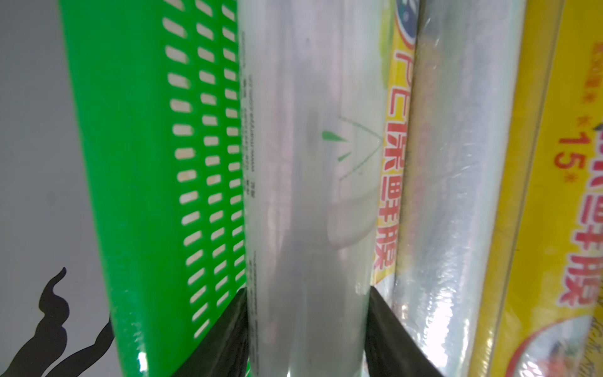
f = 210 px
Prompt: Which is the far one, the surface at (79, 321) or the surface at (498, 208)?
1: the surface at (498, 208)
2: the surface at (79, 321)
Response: 2

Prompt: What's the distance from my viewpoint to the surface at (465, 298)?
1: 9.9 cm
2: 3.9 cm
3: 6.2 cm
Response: 1

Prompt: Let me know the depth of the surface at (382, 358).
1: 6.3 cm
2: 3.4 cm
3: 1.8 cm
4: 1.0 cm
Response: 1

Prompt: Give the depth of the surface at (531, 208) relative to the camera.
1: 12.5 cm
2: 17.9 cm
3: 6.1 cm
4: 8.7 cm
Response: 4

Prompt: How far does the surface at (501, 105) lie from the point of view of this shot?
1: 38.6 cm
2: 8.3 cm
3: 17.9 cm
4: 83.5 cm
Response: 2

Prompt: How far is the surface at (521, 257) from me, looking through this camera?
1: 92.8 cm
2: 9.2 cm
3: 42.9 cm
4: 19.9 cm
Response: 2

